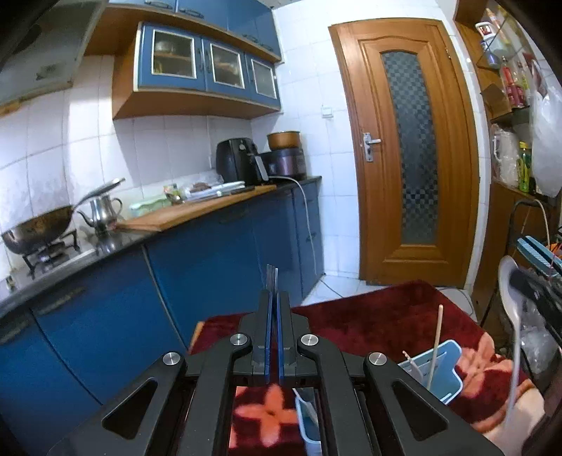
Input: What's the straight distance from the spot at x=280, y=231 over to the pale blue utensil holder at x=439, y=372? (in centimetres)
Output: ~96.3 cm
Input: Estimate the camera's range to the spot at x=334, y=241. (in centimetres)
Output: ~158.9 cm
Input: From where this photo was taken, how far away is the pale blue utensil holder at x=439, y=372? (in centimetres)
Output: ~18.0 cm
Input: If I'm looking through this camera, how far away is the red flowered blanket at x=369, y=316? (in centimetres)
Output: ~39.3 cm
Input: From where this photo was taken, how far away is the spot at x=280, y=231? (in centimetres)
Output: ~109.9 cm
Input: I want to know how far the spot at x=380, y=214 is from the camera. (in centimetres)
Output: ~125.8 cm
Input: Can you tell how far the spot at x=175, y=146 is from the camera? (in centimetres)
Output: ~105.3 cm
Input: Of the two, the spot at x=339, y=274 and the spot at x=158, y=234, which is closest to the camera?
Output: The spot at x=158, y=234
